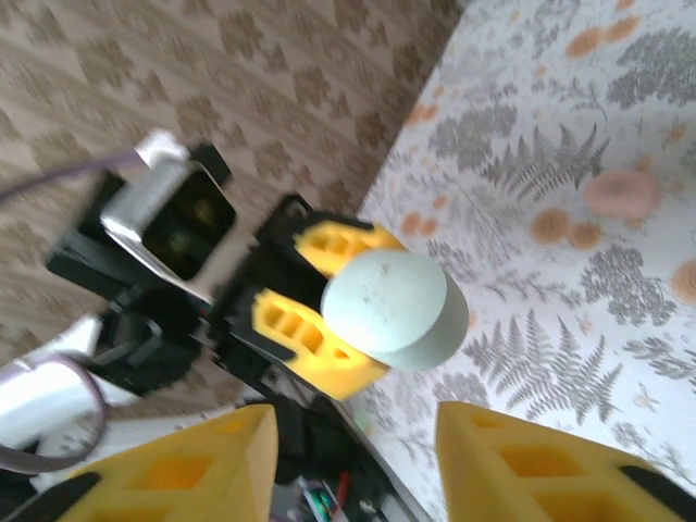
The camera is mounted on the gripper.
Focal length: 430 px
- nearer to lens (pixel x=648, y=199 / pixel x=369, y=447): Pixel x=648, y=199.
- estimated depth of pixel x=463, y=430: 7.5 centimetres.
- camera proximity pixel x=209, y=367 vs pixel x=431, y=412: Pixel x=431, y=412.
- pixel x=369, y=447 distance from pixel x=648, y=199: 40.1 centimetres.
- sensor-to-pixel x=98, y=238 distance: 23.5 centimetres.
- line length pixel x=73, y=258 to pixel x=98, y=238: 2.1 centimetres.
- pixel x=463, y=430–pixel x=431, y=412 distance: 42.6 centimetres.
